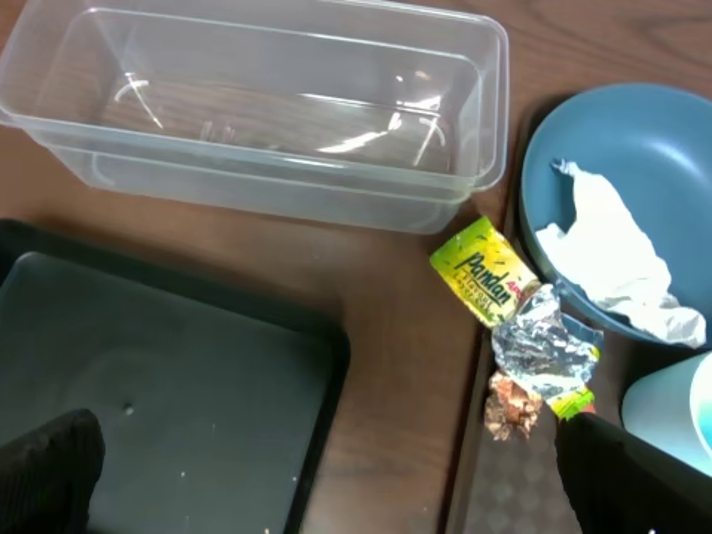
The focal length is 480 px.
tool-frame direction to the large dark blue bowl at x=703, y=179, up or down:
down
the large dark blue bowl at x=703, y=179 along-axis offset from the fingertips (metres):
0.301
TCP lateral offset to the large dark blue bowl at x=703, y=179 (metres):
0.292 to the right
